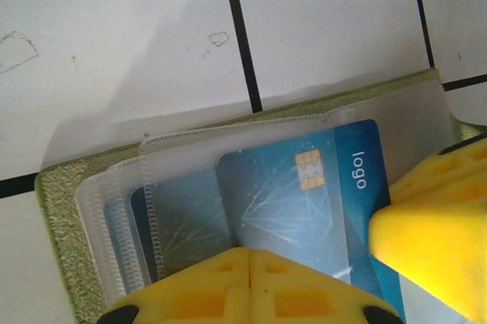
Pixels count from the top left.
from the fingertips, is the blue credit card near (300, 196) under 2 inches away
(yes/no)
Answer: Yes
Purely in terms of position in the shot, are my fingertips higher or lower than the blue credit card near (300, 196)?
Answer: Lower
